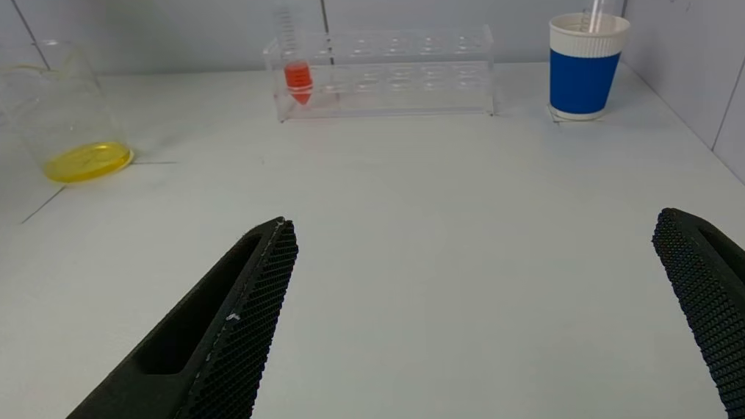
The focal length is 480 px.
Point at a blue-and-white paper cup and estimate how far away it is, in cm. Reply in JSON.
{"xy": [583, 51], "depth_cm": 45.0}
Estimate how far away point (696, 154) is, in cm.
44.0
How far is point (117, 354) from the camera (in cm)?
27.4
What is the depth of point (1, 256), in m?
0.348
